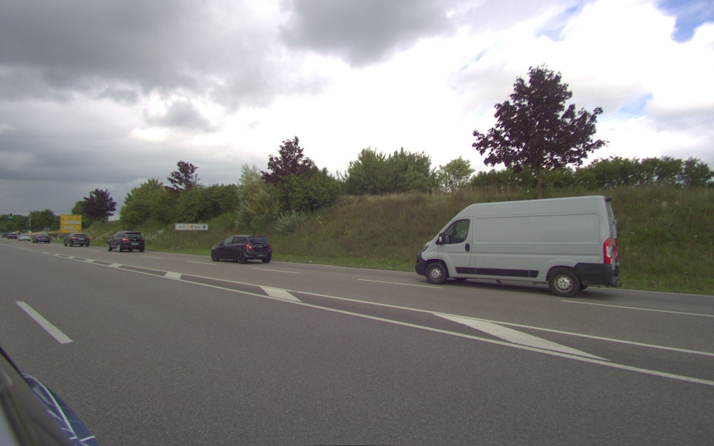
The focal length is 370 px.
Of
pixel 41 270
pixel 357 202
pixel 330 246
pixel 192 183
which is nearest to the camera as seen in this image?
pixel 41 270

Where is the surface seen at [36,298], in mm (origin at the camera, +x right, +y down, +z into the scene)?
(-6869, 1630, 8091)

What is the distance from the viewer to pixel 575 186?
76.0 ft

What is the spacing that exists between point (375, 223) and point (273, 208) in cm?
1190

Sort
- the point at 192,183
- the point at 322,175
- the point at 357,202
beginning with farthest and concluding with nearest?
the point at 192,183 > the point at 322,175 > the point at 357,202

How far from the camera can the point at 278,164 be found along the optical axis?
33145mm

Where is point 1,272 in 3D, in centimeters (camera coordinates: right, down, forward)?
(-1257, 178, 1332)

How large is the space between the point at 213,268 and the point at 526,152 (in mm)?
15544

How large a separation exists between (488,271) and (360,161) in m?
32.5

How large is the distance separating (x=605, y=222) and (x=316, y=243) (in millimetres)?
18760

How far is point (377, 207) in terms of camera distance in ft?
87.8

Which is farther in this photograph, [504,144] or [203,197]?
[203,197]

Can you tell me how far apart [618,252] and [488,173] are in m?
20.5

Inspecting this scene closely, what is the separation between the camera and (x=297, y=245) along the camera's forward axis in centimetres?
2587

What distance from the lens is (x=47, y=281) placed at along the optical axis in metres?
11.1

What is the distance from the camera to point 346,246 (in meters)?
22.8

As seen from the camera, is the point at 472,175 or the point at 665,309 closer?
the point at 665,309

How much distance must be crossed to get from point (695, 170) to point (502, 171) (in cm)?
1014

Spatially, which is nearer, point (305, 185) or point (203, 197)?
point (305, 185)

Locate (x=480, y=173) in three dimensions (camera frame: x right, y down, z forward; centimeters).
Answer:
(954, -352, 2752)

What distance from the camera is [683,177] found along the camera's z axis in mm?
19744

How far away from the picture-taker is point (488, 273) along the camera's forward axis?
10.2 m

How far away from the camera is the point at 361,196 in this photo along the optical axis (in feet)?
114
